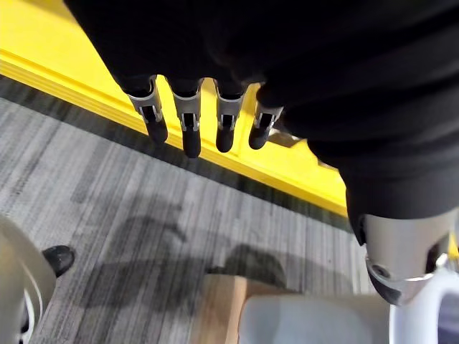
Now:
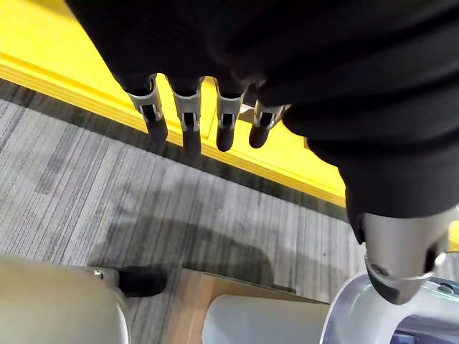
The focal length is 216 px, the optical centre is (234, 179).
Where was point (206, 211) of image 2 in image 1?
[224, 220]
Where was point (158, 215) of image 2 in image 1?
[182, 223]
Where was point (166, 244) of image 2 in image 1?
[189, 250]
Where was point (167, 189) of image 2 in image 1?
[189, 199]
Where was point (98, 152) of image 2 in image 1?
[128, 164]
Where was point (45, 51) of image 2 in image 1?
[98, 74]
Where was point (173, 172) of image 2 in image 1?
[195, 184]
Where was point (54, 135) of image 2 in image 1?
[88, 147]
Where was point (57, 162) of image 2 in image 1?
[91, 173]
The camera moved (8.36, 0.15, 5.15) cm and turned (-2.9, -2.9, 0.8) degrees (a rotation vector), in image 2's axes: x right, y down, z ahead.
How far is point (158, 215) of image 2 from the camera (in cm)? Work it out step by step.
In image 1: (182, 223)
Lens distortion: small
With the camera's turn undone = (182, 223) rotated by (2.9, 2.9, -0.8) degrees = (194, 212)
Shift in x = 194 - 158 = 36 px
Pixels from centre = 194 - 234 = -40 px
Depth = (focal length * move right - pixels from centre * move ahead) / shift = (216 * 8.36 - (-40) * 5.15) / 36 = (1805.76 - (-206)) / 36 = 2011.76 / 36 = 55.9 cm
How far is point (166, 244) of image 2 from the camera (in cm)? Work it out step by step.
In image 1: (189, 250)
Lens distortion: small
With the camera's turn undone = (189, 250) rotated by (2.9, 2.9, -0.8) degrees = (202, 238)
Shift in x = 202 - 166 = 36 px
Pixels from centre = 202 - 234 = -32 px
Depth = (focal length * move right - pixels from centre * move ahead) / shift = (216 * 8.36 - (-32) * 5.15) / 36 = (1805.76 - (-164.8)) / 36 = 1970.56 / 36 = 54.7 cm
